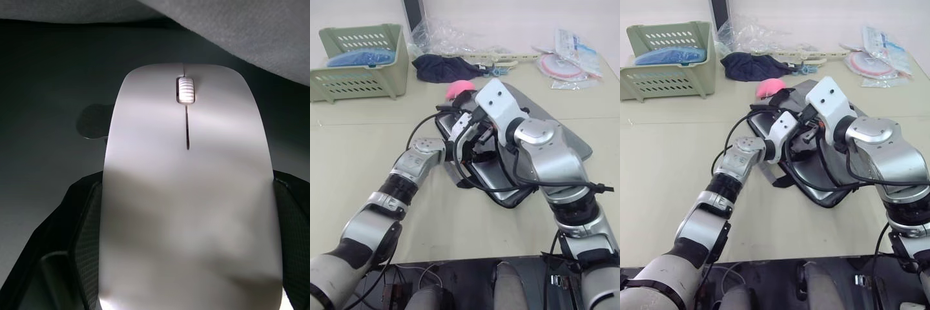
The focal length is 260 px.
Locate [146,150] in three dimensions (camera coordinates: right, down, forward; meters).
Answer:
(-0.003, -0.001, 0.085)

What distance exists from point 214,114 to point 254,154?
0.068 feet

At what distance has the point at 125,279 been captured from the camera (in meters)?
0.074

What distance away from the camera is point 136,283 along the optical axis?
0.073 metres

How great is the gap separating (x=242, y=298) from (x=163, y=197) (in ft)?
0.122

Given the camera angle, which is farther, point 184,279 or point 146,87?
point 146,87

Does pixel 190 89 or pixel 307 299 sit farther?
pixel 190 89

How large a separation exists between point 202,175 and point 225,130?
20mm

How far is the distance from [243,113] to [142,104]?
3.8cm

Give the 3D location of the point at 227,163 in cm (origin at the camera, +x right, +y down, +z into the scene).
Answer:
(2.4, 0.3, 8.3)

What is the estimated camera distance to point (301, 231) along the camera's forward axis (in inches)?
2.63

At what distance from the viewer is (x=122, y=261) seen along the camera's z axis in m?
0.075

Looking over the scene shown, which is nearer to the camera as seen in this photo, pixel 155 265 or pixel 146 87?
pixel 155 265

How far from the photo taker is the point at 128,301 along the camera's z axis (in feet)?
0.238

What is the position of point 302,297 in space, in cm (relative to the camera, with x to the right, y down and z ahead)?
(3.9, 3.8, 6.5)

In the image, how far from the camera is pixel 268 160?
0.084 metres

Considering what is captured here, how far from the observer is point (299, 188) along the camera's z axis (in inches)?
2.93

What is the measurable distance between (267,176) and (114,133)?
54 mm

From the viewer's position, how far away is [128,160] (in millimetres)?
84

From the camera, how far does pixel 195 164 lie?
83 mm

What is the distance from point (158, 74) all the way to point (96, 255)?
0.074m
